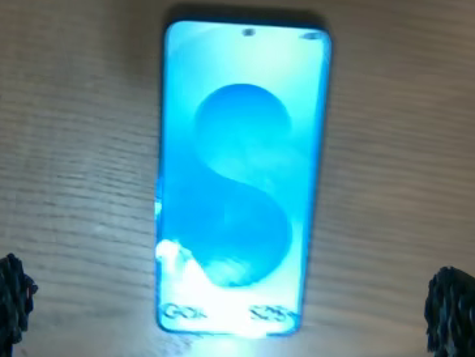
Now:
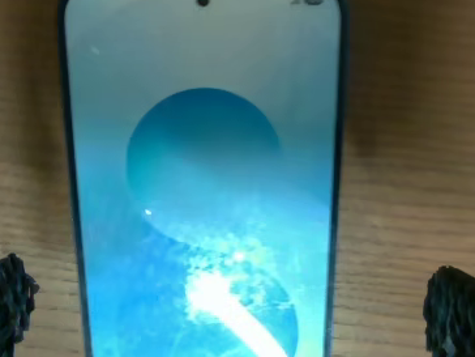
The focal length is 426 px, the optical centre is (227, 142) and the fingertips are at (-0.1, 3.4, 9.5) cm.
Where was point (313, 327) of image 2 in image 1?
[297, 254]
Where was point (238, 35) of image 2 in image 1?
[267, 54]
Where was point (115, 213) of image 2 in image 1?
[186, 153]
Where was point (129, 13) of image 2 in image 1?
[205, 37]
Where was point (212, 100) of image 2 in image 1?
[249, 91]
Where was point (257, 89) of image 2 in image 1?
[276, 86]
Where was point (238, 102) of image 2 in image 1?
[264, 93]
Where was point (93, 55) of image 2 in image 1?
[181, 60]
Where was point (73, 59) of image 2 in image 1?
[169, 62]
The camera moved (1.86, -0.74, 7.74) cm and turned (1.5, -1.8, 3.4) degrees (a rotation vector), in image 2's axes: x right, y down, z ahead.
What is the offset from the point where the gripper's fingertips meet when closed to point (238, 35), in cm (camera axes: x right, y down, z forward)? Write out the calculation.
Same point in image 1: (267, 54)
Lens distortion: small
With the camera's turn undone = (267, 54) rotated by (-1.5, 1.8, -3.4) degrees = (275, 63)
Parallax in x = 275 − 238 = 37 px
Pixels from centre = 275 − 227 = 48 px
Depth = (focal length × move right − pixels from centre × move ahead) / parallax = (426 × 1.86 − 48 × 7.74) / 37 = (792.36 − 371.52) / 37 = 420.84 / 37 = 11.4 cm
Right of the camera = (x − centre x) × depth / focal length = (238 − 227) × 11.4 / 426 = 0.3 cm
Down from the camera = (y − centre y) × depth / focal length = (35 − 142) × 11.4 / 426 = -2.9 cm
From the fingertips = (right, down, depth) − fingertips = (0.3, -2.9, 11.4) − (-0.1, 3.4, 9.5) = (0.4, -6.3, 1.9) cm
Between the fingers? no
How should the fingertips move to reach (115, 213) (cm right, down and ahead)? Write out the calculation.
Same point in image 1: (186, 153)
Lens distortion: small
With the camera's turn undone = (186, 153) rotated by (-1.5, 1.8, -3.4) degrees = (200, 166)
Parallax in x = 200 − 115 = 85 px
Pixels from centre = 200 − 227 = -27 px
Depth = (focal length × move right − pixels from centre × move ahead) / parallax = (426 × 1.86 − (-27) × 7.74) / 85 = (792.36 − (-208.98)) / 85 = 1001.34 / 85 = 11.8 cm
Right of the camera = (x − centre x) × depth / focal length = (115 − 227) × 11.8 / 426 = -3.1 cm
Down from the camera = (y − centre y) × depth / focal length = (213 − 142) × 11.8 / 426 = 2.0 cm
From the fingertips = (right, down, depth) − fingertips = (-3.1, 2.0, 11.8) − (-0.1, 3.4, 9.5) = (-3.0, -1.4, 2.3) cm
Between the fingers? no
